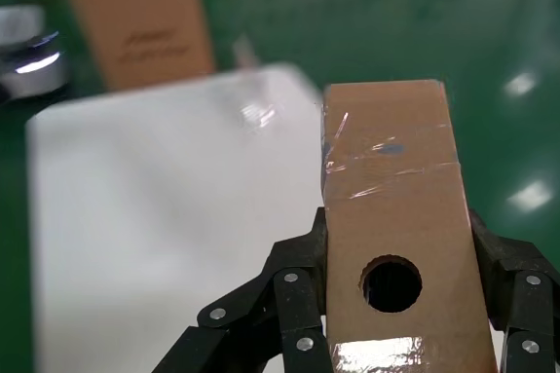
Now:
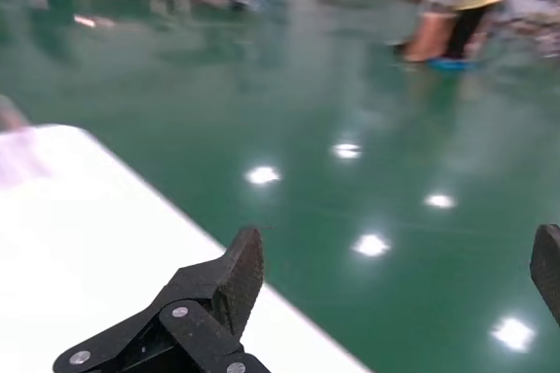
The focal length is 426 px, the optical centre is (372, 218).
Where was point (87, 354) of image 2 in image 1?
on the gripper
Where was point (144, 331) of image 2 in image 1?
on the gripper
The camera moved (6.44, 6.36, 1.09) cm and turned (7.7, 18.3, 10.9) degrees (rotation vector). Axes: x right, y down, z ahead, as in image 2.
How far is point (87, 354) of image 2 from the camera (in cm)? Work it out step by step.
In image 1: it moves with the camera, so can't triangulate
Depth ≈ 8.7 cm
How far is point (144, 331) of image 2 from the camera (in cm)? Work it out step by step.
In image 1: it moves with the camera, so can't triangulate
Depth ≈ 9.5 cm
